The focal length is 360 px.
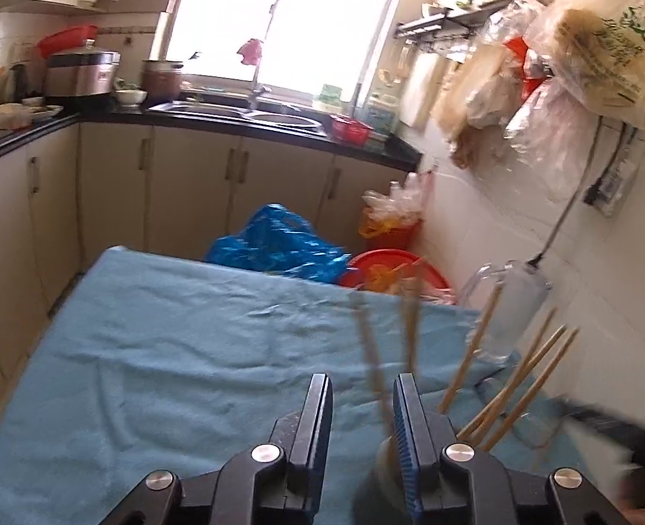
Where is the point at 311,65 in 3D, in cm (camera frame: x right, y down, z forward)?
(-8.6, -105.7, 170.1)

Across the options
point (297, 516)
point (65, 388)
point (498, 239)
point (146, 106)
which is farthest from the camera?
point (146, 106)

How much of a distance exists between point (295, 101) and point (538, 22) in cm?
149.6

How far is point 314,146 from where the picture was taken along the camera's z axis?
1.33 m

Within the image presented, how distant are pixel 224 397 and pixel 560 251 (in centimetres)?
67.8

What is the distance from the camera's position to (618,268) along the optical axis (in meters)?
0.47

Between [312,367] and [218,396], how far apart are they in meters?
0.12

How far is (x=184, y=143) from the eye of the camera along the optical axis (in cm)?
125.5

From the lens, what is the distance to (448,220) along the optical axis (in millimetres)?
1099

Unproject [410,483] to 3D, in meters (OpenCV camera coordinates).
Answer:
(0.020, 0.053, 0.072)

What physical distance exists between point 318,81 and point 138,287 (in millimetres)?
1660

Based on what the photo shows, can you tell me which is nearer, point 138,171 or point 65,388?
point 65,388

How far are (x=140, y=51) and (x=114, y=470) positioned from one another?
6.361ft

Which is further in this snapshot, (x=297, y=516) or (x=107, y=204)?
(x=107, y=204)

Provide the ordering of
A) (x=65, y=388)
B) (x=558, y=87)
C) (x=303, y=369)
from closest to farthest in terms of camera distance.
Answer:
(x=65, y=388) → (x=303, y=369) → (x=558, y=87)

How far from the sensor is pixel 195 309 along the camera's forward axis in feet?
1.45

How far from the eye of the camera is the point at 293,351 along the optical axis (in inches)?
16.63

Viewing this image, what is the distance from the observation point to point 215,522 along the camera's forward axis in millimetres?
53

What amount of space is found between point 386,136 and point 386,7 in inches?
29.83

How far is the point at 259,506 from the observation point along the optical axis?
6.2 centimetres

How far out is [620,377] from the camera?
419 millimetres

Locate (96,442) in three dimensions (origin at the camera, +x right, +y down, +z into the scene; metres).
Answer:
(-0.211, 0.153, 0.244)
